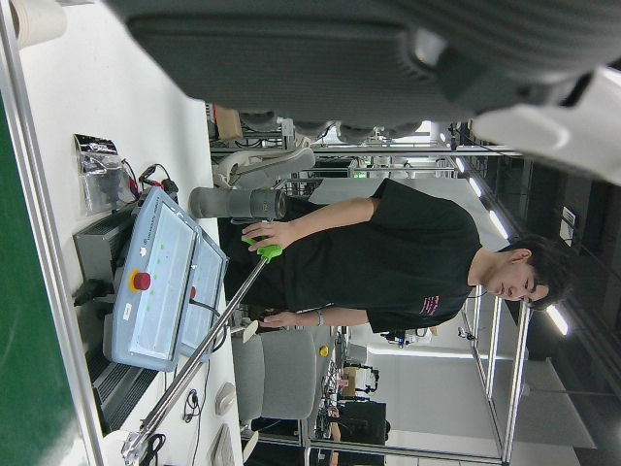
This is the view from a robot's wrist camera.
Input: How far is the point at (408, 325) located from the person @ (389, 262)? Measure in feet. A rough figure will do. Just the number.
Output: 1
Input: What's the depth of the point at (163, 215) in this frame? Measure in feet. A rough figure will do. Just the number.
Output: 3
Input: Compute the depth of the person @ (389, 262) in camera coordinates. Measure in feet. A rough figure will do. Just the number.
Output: 5
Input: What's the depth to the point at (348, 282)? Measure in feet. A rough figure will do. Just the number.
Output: 5
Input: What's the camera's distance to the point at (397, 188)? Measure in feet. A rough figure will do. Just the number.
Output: 5
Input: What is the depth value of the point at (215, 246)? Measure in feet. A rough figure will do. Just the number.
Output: 4
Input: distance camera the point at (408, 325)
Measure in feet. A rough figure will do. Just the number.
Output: 5
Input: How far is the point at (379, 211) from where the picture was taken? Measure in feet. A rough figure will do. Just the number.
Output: 4
